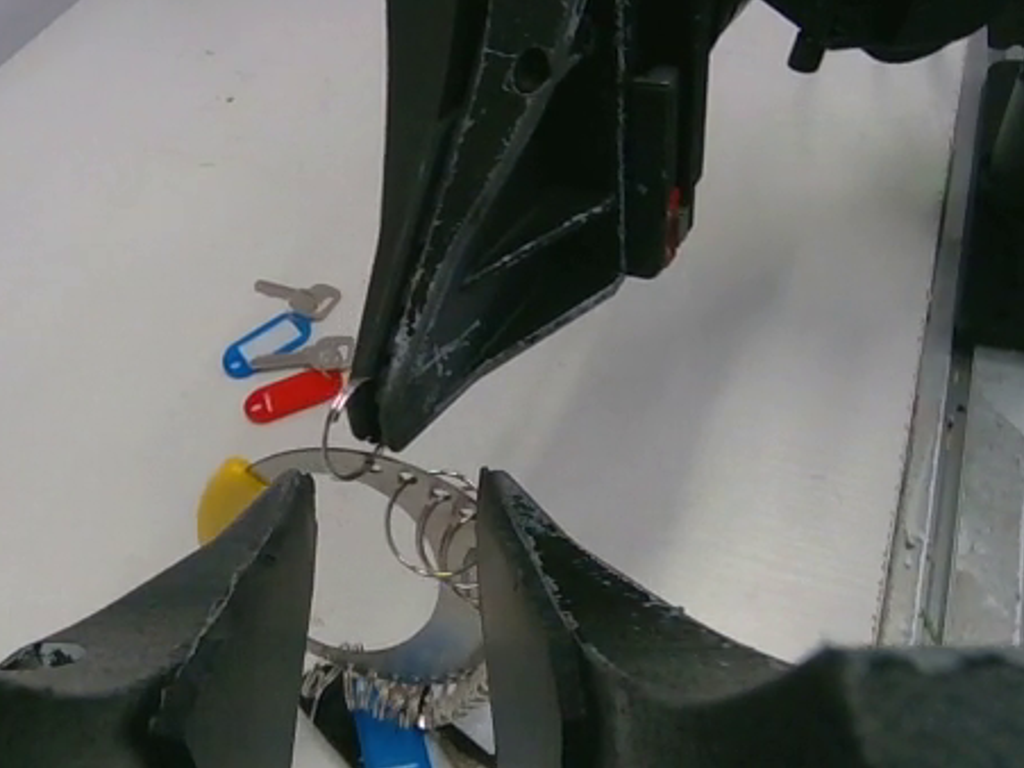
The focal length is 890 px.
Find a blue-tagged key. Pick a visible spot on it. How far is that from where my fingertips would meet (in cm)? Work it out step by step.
Where the fingertips would meet: at (398, 489), depth ≈ 14.9 cm
Blue-tagged key: at (393, 755), depth ≈ 29.4 cm
Ahead = object depth - fingertip depth = 29.4 - 14.9 = 14.5 cm
Right of the fingertips ≈ -0.2 cm
Down from the fingertips ≈ 10.6 cm
Distance = sqrt(ahead^2 + right^2 + down^2) = sqrt(14.5^2 + (-0.2)^2 + 10.6^2) = 18.0 cm
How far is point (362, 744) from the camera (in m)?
0.301
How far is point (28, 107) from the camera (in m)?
0.681
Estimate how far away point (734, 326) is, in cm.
39.5
